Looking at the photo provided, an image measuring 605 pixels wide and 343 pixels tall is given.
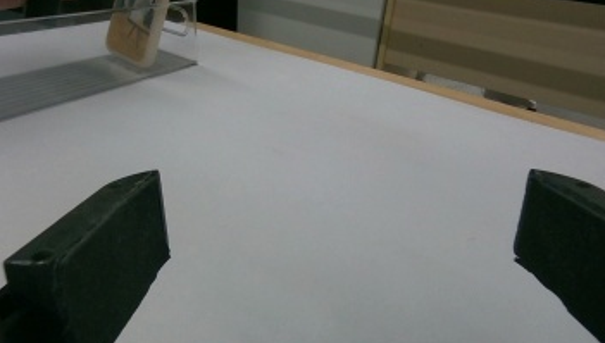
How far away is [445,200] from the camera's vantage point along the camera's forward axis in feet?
0.835

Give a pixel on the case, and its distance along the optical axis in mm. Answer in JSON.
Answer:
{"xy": [140, 19], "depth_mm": 373}

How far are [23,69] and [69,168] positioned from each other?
0.166 m

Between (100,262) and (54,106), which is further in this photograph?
(54,106)

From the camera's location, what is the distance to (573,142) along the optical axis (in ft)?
1.129

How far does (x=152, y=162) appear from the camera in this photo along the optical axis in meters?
0.269

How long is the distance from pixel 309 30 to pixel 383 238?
151.7cm

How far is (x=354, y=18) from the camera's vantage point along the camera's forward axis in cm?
146.8

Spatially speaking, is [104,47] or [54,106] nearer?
[54,106]

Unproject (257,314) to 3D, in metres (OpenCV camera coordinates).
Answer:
(-0.020, 0.065, 0.174)

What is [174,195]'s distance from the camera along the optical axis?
241 mm

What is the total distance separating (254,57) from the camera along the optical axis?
19.12 inches

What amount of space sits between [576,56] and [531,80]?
143mm

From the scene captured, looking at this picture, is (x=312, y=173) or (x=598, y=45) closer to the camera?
(x=312, y=173)

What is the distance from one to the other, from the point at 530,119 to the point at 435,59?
3.708 ft

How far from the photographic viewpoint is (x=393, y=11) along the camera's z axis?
4.615 ft

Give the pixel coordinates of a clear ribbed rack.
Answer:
[28, 87]

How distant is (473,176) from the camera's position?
0.929 feet

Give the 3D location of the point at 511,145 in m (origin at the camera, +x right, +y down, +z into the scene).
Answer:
(0.185, -0.023, 0.328)
